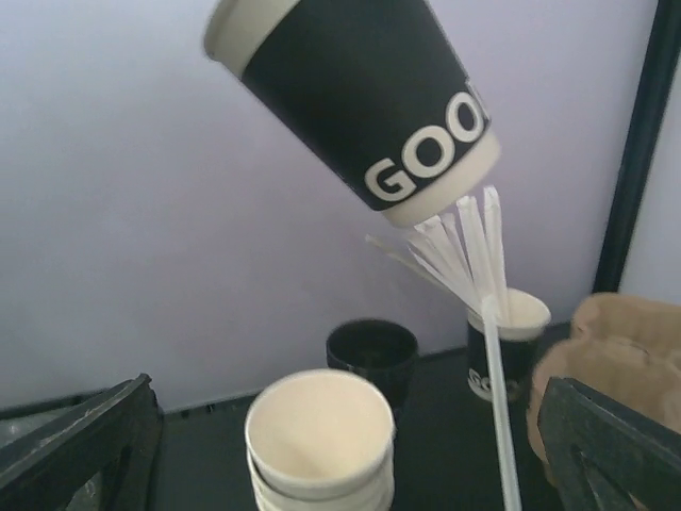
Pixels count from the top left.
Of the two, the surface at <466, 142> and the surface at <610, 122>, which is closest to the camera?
the surface at <466, 142>
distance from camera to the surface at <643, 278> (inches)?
about 25.4 inches
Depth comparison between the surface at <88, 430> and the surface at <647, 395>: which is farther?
the surface at <647, 395>
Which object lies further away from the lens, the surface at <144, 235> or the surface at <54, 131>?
the surface at <144, 235>
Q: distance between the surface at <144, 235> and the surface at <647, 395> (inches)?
about 19.9 inches
